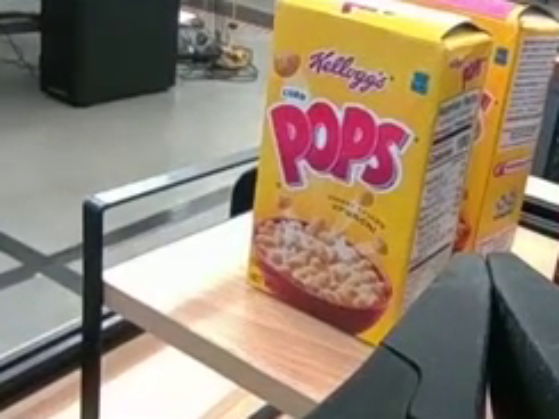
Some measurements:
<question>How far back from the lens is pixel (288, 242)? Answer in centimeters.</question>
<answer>31.0 centimeters.</answer>
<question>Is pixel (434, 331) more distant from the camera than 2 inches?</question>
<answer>Yes.</answer>
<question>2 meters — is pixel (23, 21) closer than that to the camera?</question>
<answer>No.</answer>
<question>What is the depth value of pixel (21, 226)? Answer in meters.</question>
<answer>2.559 meters.</answer>
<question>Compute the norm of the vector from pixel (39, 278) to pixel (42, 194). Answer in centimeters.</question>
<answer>57.8 centimeters.</answer>
